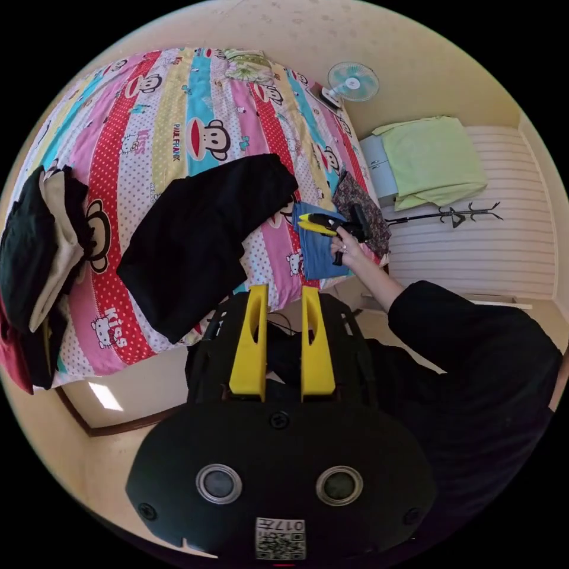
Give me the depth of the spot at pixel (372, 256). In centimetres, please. 80.3 centimeters
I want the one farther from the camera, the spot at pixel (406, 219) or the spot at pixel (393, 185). the spot at pixel (406, 219)
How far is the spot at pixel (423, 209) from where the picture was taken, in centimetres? 130.5 centimeters
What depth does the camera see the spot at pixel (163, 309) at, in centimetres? 28.5 centimeters
